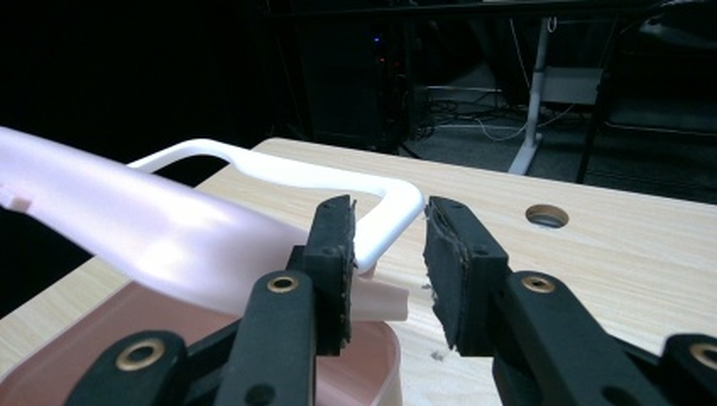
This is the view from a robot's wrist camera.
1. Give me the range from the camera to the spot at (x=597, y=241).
~41.4cm.
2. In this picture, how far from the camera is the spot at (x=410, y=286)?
~40.1cm.
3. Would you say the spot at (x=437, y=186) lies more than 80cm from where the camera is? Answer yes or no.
No.
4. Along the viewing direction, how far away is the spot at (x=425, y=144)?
~193.1cm.
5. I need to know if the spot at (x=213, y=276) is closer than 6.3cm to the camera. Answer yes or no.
No.
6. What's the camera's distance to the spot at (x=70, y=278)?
~49.7cm.
